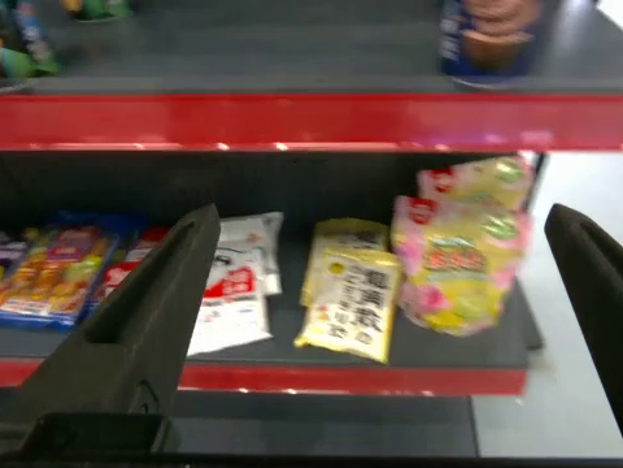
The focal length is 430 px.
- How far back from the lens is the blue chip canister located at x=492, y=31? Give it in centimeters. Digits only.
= 27.7
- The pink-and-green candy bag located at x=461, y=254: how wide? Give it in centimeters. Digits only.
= 15.3
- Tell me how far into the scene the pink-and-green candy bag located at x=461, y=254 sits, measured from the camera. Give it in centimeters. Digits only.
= 56.8
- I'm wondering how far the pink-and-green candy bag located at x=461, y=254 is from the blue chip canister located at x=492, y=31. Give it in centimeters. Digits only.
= 33.6
